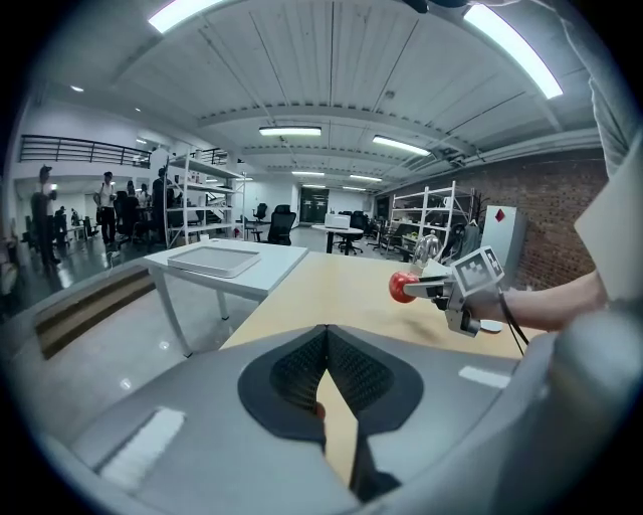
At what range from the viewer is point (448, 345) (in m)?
0.262

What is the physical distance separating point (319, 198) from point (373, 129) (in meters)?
3.105

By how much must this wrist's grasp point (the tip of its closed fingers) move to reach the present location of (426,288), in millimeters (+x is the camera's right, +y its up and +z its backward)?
(203, -18, -165)

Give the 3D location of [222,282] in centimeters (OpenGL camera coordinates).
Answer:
(-35.7, -10.0, -46.8)

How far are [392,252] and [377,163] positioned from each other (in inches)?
108.73

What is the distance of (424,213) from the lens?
3.271 m

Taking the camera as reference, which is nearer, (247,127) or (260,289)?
(260,289)

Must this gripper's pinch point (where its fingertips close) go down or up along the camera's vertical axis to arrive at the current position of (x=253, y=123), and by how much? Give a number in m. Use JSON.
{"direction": "up", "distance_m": 2.714}

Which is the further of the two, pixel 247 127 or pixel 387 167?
pixel 387 167

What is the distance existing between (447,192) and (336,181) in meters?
3.479

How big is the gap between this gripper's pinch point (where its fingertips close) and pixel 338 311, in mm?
304

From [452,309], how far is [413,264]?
572 millimetres

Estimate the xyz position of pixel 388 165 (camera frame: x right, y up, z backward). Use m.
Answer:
(1.971, 2.720, -4.092)

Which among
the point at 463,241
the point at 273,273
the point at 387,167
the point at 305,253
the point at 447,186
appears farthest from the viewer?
the point at 387,167

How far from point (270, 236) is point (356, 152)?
10.728 ft

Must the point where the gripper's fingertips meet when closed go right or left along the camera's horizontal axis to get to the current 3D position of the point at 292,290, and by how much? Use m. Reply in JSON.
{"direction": "left", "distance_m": 0.110}

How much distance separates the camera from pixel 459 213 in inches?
97.55

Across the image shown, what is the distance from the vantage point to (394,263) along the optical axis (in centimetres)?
87.1

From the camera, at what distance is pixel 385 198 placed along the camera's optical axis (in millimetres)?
4726

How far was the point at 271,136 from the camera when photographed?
9.802 feet

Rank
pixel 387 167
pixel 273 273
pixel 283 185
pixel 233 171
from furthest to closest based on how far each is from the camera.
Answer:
pixel 283 185
pixel 387 167
pixel 233 171
pixel 273 273

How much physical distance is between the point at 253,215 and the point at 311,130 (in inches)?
156.08

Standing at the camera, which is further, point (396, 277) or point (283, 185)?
point (283, 185)

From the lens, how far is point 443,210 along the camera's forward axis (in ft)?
8.573

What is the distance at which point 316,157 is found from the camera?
4.189 metres

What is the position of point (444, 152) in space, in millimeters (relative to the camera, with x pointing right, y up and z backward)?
(2696, 2273, -2483)

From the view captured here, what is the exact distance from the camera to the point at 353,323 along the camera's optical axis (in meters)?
0.350
